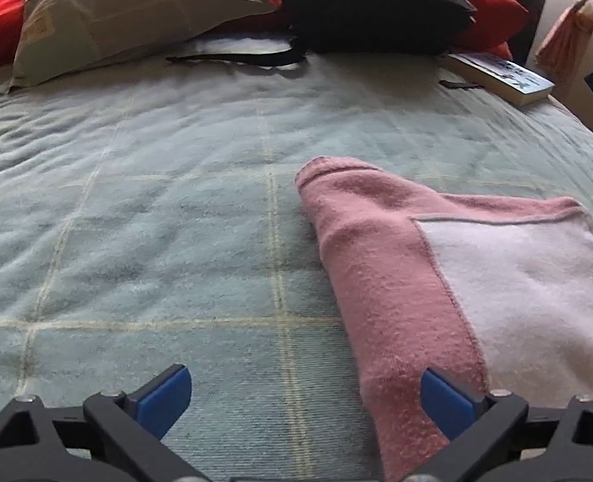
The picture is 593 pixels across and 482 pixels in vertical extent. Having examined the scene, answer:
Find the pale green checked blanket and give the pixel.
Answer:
[125, 238]

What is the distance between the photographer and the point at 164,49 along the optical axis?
1.879 feet

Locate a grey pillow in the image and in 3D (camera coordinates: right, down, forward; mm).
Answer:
(125, 6), at (-277, -389, 517)

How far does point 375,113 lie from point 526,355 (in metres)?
0.36

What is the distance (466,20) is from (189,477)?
30.64 inches

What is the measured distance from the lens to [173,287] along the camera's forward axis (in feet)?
0.79

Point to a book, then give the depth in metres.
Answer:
(501,74), 0.681 metres

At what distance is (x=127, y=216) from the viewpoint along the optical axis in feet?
0.94

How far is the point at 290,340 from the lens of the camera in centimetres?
22.0

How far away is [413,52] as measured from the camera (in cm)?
69.0

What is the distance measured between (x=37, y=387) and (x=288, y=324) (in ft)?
0.51

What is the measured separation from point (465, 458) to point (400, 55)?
0.75m

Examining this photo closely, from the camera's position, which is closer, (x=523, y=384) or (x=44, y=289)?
(x=523, y=384)

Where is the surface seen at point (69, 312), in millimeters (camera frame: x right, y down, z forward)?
(-143, 42, 216)

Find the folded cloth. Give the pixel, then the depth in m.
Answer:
(469,285), 0.207 m

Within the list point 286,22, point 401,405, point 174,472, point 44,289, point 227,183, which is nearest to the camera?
point 174,472

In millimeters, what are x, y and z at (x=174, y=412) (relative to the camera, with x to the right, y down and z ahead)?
(-42, 57, 120)

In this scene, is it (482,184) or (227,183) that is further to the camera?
(482,184)

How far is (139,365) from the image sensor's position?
7.83 inches

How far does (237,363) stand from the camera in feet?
0.68

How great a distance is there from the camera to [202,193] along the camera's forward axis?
0.31 m
